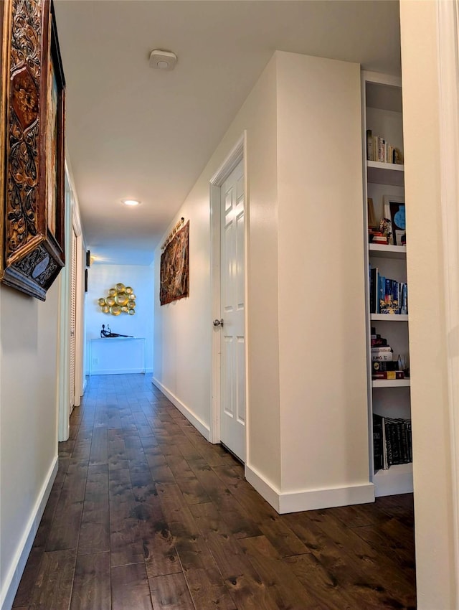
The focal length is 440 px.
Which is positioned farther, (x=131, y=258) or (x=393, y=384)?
(x=131, y=258)

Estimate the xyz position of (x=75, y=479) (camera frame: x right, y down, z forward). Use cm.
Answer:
(-91, 103, 257)

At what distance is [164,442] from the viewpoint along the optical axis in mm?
3387

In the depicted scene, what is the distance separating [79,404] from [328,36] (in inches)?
178

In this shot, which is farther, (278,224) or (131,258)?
(131,258)

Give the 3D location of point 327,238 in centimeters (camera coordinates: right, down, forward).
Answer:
(50, -34, 222)

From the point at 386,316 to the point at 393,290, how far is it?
0.63 ft

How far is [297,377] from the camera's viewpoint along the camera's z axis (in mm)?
2137

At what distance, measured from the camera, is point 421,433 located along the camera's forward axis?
111cm

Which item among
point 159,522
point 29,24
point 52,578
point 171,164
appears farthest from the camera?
point 171,164

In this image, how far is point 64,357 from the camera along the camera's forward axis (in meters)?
3.53

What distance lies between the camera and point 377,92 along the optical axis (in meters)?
2.49

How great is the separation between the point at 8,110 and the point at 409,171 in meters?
1.07

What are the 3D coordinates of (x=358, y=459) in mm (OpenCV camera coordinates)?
(650, 781, 2203)

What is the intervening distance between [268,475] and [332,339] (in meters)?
0.77

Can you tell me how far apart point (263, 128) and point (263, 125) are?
0.01m

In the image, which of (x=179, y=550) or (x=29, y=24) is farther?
(x=179, y=550)

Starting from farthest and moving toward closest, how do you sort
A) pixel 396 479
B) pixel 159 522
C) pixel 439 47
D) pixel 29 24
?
pixel 396 479, pixel 159 522, pixel 29 24, pixel 439 47

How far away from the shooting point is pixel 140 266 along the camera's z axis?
912 cm

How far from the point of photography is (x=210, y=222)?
3453 mm

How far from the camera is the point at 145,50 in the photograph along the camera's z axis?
215 centimetres

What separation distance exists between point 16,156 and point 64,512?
1688mm

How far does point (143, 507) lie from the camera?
84.7 inches
